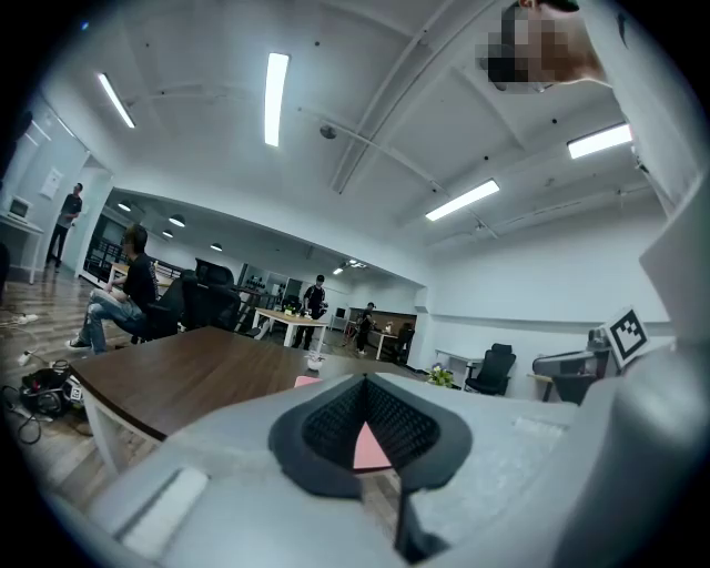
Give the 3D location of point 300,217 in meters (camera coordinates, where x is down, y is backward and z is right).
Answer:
(-1.315, -2.896, -1.104)

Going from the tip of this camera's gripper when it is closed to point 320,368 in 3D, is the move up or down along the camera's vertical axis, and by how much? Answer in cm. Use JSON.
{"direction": "down", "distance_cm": 31.9}

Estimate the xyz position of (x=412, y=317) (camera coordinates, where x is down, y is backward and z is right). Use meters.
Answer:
(0.829, -4.415, 1.462)

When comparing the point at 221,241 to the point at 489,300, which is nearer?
the point at 489,300

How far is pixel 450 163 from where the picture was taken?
1.939 metres

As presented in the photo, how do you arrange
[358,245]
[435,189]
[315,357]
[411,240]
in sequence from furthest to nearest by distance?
1. [411,240]
2. [358,245]
3. [435,189]
4. [315,357]

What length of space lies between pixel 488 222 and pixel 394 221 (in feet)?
6.539

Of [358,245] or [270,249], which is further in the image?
[270,249]

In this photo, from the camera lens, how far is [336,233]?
315.7cm

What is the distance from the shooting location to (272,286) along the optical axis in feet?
16.240

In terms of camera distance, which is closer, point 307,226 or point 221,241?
point 307,226

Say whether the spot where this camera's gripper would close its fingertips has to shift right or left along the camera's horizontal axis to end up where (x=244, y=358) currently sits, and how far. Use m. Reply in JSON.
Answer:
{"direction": "left", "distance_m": 0.456}

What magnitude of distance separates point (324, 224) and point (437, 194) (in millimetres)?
2178

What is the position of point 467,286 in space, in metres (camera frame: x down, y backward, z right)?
(-0.021, -3.040, 2.211)

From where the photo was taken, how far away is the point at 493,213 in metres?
2.310

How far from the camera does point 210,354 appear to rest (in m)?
0.460

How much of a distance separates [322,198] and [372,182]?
102.9 centimetres

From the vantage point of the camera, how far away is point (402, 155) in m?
2.004

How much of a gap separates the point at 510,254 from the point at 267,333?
562.9 cm

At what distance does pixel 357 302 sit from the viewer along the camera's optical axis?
5.758 m

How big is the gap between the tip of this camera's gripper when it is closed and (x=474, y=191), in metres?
2.450

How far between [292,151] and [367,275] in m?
4.324

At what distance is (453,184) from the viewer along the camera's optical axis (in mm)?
2281

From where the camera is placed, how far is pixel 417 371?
361.2 centimetres

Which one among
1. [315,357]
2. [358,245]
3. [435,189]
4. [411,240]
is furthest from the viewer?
[411,240]

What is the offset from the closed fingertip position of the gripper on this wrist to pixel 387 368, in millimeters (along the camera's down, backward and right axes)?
(452, -858, 171)

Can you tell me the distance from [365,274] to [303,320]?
342.5 cm
